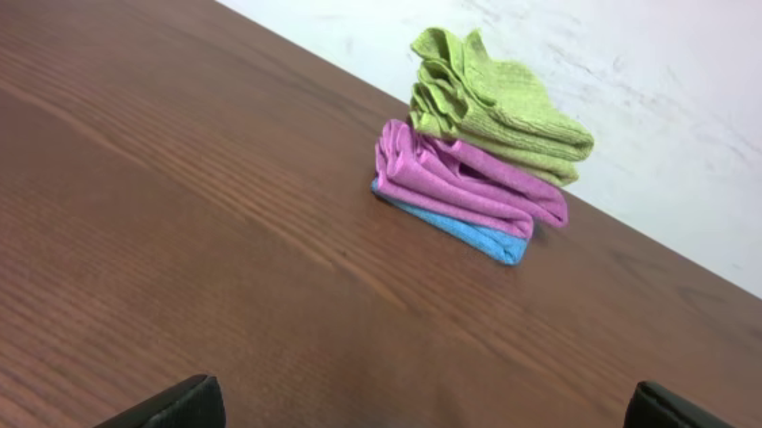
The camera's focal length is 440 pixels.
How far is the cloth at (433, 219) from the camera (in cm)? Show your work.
Actual size: about 14.1 cm
Opposite edges: (382, 199), (521, 254)
Size in pixels = sqrt((521 - 382)^2 + (254 - 199)^2) = 149 px
Distance = focal length * actual size / size in pixels = 440 * 14.1 / 149 = 41.6 cm
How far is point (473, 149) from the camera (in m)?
0.371
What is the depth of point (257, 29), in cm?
59.3
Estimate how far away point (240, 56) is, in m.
0.512
